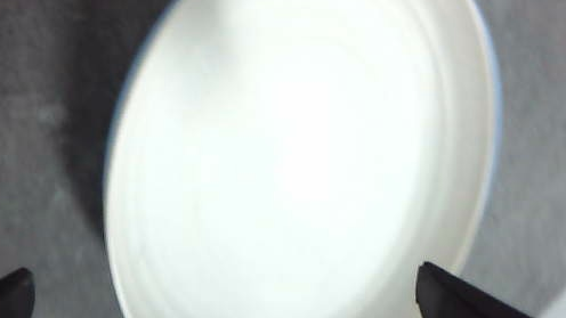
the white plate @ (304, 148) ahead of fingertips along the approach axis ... 10.9 cm.
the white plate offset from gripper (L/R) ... Right by 3.3 cm.
